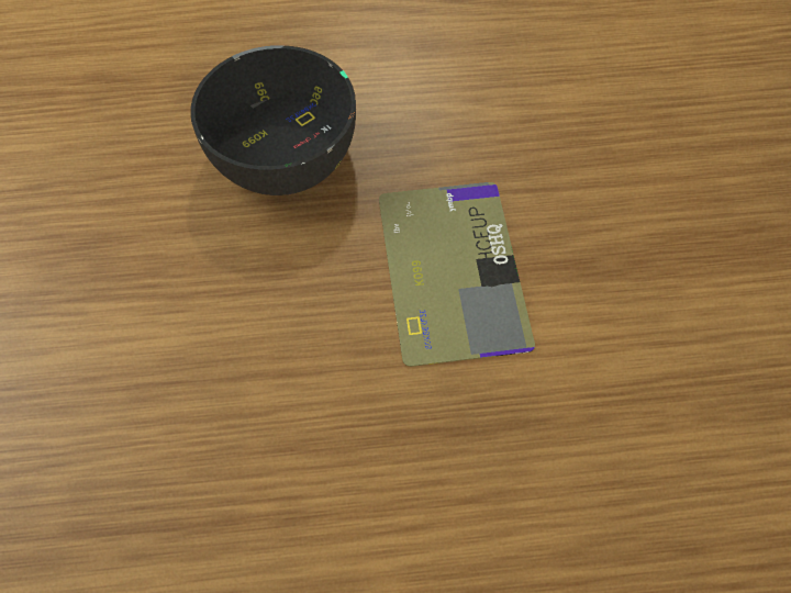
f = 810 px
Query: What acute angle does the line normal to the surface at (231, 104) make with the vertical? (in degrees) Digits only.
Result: 67
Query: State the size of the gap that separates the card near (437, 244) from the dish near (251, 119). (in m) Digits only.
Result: 0.023
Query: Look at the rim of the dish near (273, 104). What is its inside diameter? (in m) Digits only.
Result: 0.068
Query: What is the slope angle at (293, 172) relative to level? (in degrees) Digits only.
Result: 88
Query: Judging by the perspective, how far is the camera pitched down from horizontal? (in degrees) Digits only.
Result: 60
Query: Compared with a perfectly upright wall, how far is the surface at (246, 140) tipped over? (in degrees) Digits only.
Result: 90
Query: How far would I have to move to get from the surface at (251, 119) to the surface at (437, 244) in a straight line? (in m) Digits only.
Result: 0.109
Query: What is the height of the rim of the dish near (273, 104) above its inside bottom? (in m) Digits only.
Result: 0.025
